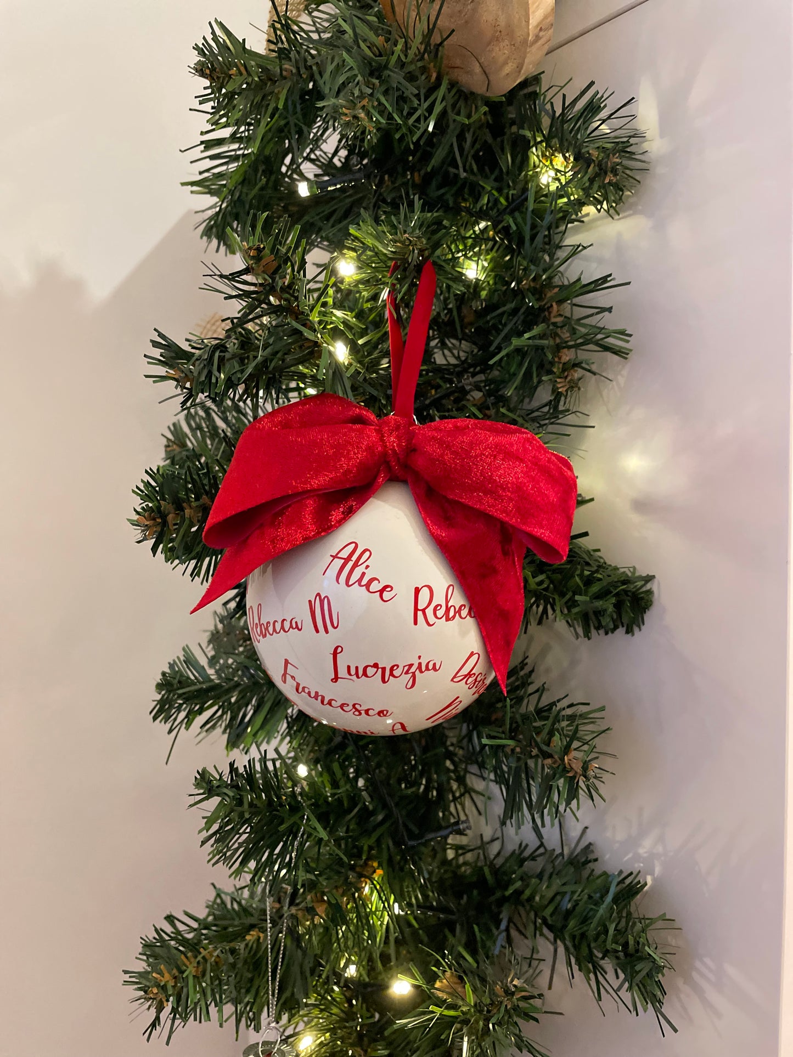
(1) Please tell me how long the bow tail @ [479, 565] is.
Solution: roughly 3.3 in
(2) Work out how far the bow tail @ [479, 565] is from the white christmas bauble @ [370, 625].
Solution: roughly 1.8 in
(3) Which would the camera see as farther away: the pine branch @ [587, 593] or the white christmas bauble?
Solution: the pine branch
(4) Let me know the depth of the bow tail @ [479, 565].
Solution: roughly 13.8 in
